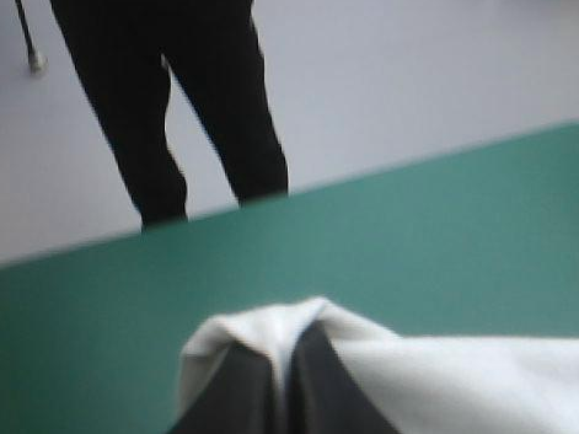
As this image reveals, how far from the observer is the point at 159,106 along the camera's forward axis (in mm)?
1243

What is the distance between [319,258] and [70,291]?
0.292m

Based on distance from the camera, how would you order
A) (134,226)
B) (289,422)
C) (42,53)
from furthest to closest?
1. (42,53)
2. (134,226)
3. (289,422)

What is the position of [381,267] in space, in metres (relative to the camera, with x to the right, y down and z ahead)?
(0.111, 0.061, 0.737)

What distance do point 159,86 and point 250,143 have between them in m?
0.221

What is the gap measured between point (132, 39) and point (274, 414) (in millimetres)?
1070

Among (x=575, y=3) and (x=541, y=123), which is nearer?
(x=541, y=123)

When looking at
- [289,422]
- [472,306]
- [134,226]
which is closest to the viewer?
[289,422]

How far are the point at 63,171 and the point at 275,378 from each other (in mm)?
2181

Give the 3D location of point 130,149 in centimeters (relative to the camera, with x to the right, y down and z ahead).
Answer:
(-33.9, -14.5, 129.1)

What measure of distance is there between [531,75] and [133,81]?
1922 millimetres

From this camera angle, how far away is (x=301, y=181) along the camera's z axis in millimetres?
2013

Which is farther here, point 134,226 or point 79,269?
point 134,226

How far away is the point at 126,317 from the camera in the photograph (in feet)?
2.204

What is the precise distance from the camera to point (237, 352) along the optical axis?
10.1cm

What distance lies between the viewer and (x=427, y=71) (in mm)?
2533

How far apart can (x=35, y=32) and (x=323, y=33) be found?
1353mm

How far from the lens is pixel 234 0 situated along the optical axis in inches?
41.38

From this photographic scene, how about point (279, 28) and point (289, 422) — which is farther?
point (279, 28)

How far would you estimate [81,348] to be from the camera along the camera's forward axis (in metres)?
0.642

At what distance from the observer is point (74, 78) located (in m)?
2.572

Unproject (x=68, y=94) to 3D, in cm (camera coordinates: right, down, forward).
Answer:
(-90.7, -50.5, 247.9)

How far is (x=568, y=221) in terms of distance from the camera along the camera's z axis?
806 mm
